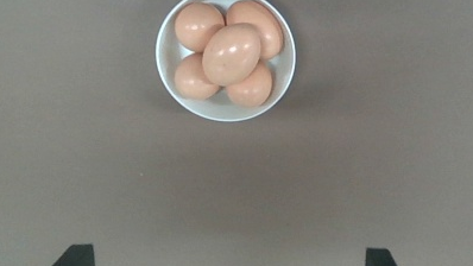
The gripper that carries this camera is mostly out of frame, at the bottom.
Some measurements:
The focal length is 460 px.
the egg at pixel (x=233, y=49) alignment move from the tool axis: 12 mm left / 70 mm up
the bowl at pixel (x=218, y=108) in-plane gripper correction: 29 mm left / 15 mm up
estimated depth of the egg at pixel (x=233, y=49): 366 mm
end effector to the bowl axial: 259 mm
